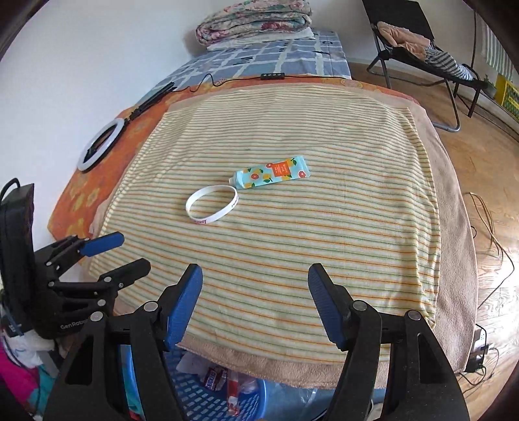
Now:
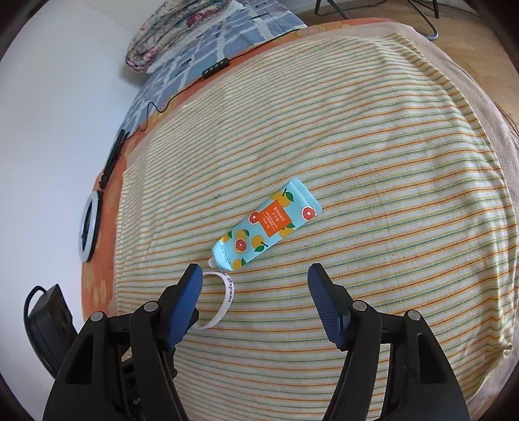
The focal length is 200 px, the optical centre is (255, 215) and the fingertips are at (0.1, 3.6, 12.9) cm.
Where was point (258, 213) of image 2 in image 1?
[273, 164]
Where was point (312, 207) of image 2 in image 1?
[305, 172]
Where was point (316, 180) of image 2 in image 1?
[312, 161]
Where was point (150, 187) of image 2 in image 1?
[192, 129]
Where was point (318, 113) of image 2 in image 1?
[328, 131]
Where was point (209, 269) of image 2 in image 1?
[226, 184]
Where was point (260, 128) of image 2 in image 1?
[290, 125]
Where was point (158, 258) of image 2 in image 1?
[180, 174]
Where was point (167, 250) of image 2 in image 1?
[192, 170]
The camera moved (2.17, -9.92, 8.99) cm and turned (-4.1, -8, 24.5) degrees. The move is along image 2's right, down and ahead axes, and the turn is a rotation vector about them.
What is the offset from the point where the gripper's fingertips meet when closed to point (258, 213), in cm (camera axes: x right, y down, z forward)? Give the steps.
Match in image 1: (273, 164)
Lens distortion: small
Corrected for the turn = (273, 164) rotated by (4.1, 8, -24.5) degrees = (275, 139)
Shift in y = 139 - 213 = -74 px
Pixels from centre = 139 - 215 = -76 px
Depth = (focal length * move down - pixels from centre * move ahead) / shift = (200 * (-9.92) - (-76) * 8.99) / (-74) = (-1984 - (-683.24)) / (-74) = -1300.76 / (-74) = 17.6 cm
Right of the camera = (x - centre x) * depth / focal length = (258 - 255) * 17.6 / 200 = 0.3 cm
Down from the camera = (y - centre y) * depth / focal length = (213 - 215) * 17.6 / 200 = -0.2 cm
Offset = (right, down, depth) - fingertips = (0.3, -0.2, 17.6) - (0.1, 3.6, 12.9) = (0.2, -3.8, 4.7) cm
Between the fingers? no
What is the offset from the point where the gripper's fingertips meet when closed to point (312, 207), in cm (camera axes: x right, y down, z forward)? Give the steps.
Match in image 1: (305, 172)
Lens distortion: small
Corrected for the turn = (305, 172) rotated by (4.1, 8, -24.5) degrees = (309, 131)
Shift in y = 131 - 207 = -76 px
Pixels from centre = 131 - 215 = -84 px
Depth = (focal length * move down - pixels from centre * move ahead) / shift = (200 * (-9.92) - (-84) * 8.99) / (-76) = (-1984 - (-755.16)) / (-76) = -1228.84 / (-76) = 16.2 cm
Right of the camera ~ 4.8 cm
Down from the camera ~ -0.6 cm
Offset = (right, down, depth) - fingertips = (4.8, -0.6, 16.2) - (0.1, 3.6, 12.9) = (4.7, -4.2, 3.3) cm
Between the fingers? no
